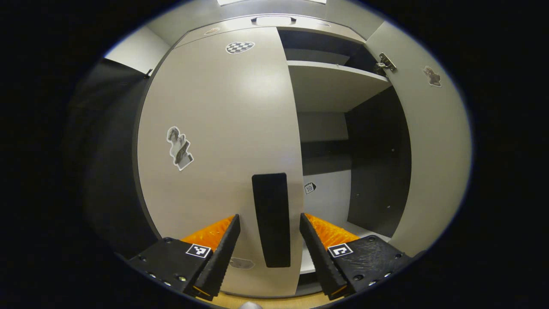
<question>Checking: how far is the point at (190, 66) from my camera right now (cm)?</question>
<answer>About 15cm.</answer>
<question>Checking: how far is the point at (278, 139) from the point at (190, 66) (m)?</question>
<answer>They're about 0.21m apart.</answer>
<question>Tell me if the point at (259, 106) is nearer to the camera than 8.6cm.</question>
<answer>No</answer>
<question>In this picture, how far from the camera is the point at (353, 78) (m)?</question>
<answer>Estimated at 0.19m.</answer>
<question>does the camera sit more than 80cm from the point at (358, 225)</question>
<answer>No</answer>
